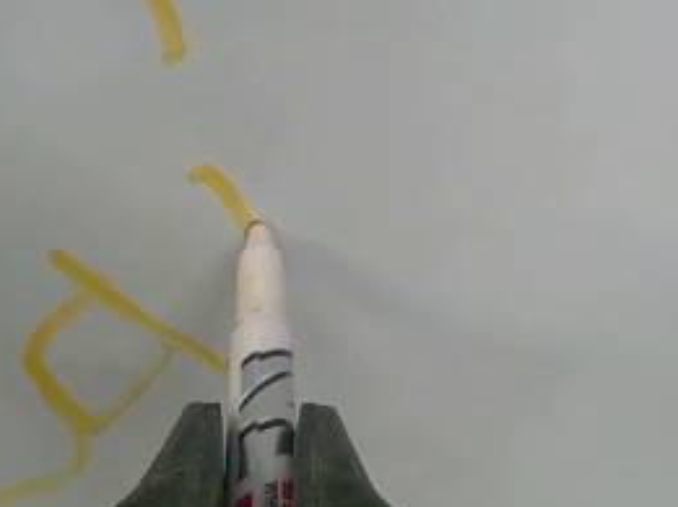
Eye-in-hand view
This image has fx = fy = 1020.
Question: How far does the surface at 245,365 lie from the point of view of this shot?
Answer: 153 millimeters

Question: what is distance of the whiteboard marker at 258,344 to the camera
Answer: 156 millimeters

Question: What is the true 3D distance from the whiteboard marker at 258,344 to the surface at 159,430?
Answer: 58 millimeters

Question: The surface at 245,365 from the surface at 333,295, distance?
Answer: 49 millimeters

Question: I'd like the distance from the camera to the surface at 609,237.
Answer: 211 millimeters

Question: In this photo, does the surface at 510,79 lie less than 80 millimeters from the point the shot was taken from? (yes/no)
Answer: no

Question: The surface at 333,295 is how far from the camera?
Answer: 200 millimeters

